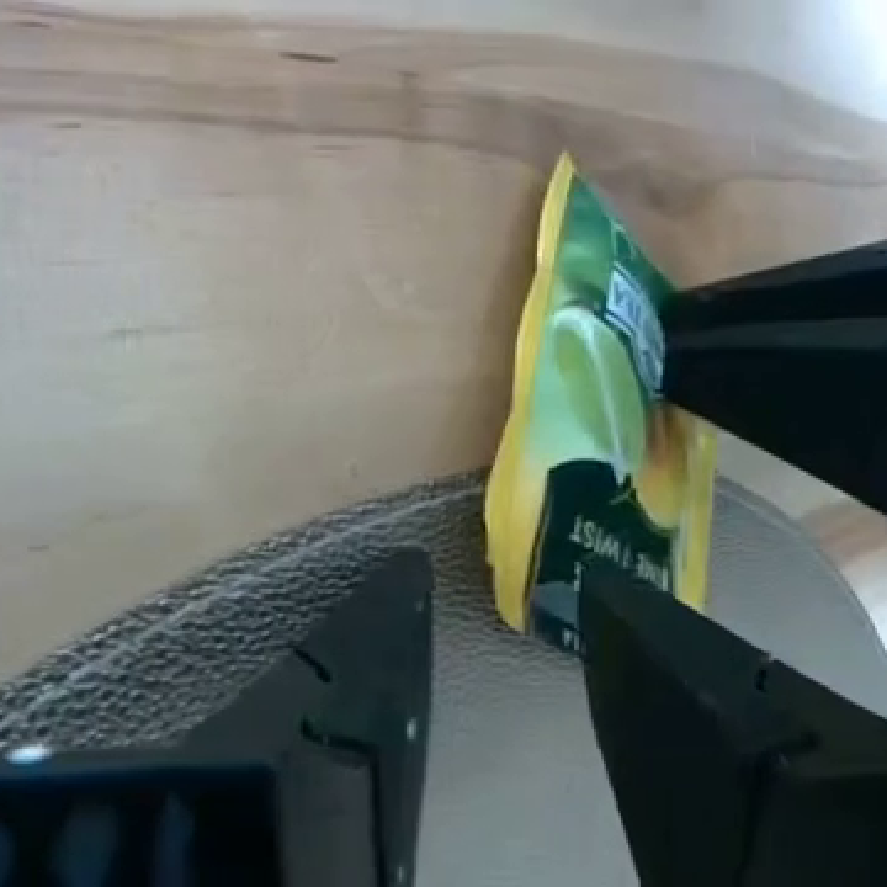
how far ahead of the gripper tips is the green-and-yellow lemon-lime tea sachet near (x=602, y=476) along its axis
2.2 cm
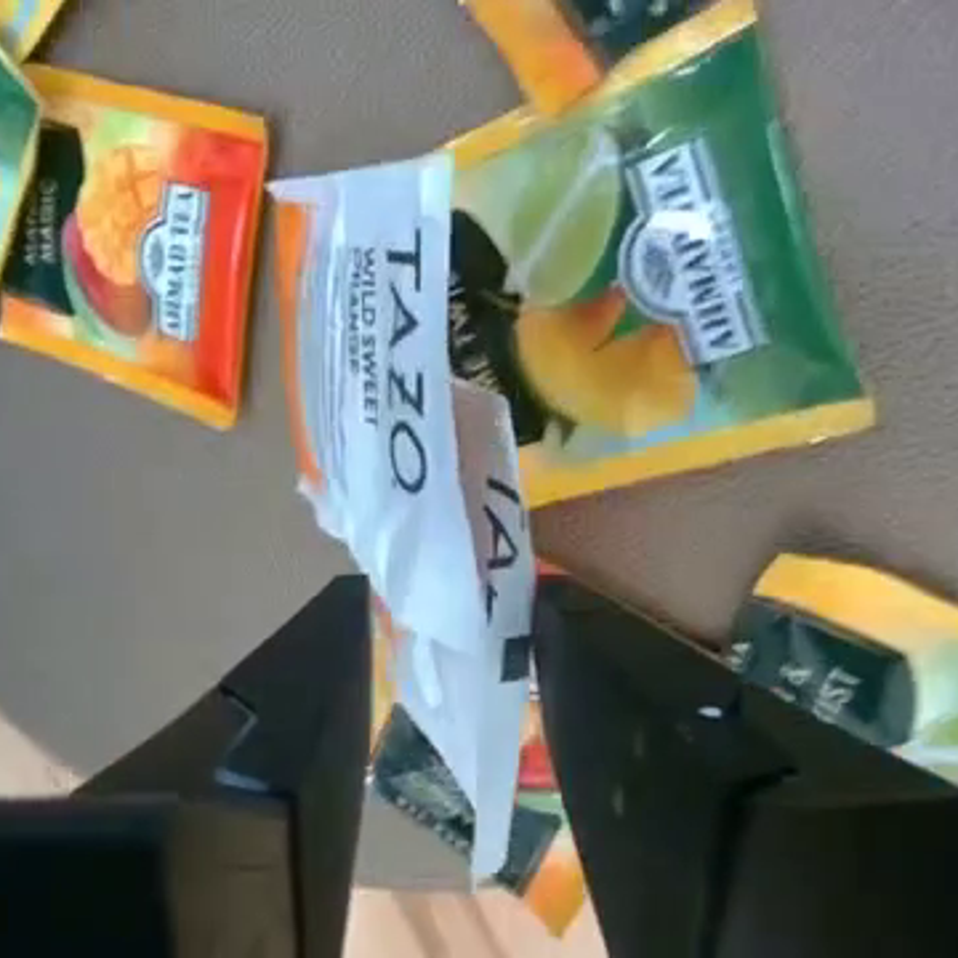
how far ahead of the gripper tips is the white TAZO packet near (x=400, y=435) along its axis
1.0 cm
